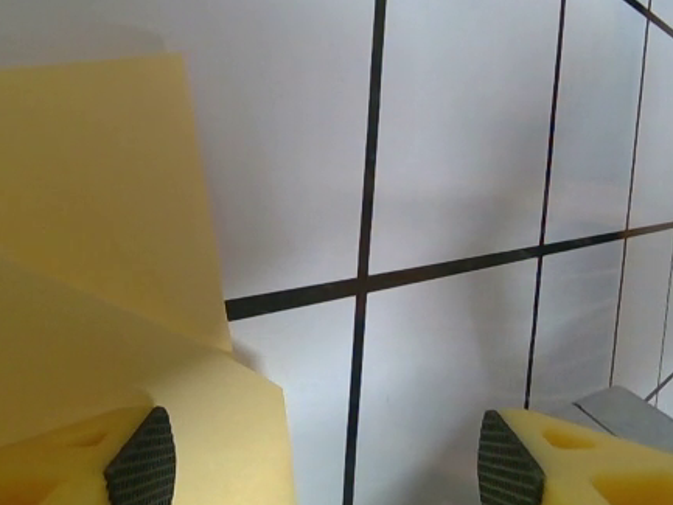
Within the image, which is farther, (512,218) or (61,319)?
(512,218)

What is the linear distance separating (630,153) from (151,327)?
0.251 metres

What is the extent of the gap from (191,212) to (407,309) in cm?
7.2

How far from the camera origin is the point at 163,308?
0.322 ft

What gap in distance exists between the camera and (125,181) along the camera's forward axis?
0.294ft

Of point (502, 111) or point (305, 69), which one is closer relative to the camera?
point (305, 69)

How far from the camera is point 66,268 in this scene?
8.4 centimetres

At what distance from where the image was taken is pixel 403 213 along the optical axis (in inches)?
5.77

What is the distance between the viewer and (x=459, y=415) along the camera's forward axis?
0.183 metres

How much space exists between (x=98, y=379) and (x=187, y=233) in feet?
0.085

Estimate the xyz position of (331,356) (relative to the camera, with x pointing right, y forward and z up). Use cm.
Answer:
(-0.1, 13.3, -2.2)

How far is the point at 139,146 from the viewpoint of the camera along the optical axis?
90mm

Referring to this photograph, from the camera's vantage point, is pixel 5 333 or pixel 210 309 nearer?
pixel 5 333

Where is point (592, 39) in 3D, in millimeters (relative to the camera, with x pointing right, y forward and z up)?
(95, 225, 79)

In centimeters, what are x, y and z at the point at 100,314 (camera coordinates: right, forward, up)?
(-3.4, 8.9, -0.9)

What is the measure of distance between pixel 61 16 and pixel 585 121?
0.201 meters

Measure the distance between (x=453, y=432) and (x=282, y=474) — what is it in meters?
0.072

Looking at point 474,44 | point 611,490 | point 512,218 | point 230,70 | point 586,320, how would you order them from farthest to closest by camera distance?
point 586,320 > point 512,218 > point 474,44 > point 230,70 > point 611,490

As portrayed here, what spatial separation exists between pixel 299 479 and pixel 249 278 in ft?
0.156

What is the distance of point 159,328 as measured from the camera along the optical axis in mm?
98

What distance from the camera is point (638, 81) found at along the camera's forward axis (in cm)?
27.5

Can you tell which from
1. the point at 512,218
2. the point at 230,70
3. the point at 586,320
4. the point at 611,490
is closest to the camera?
the point at 611,490

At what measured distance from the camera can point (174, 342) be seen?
100 millimetres
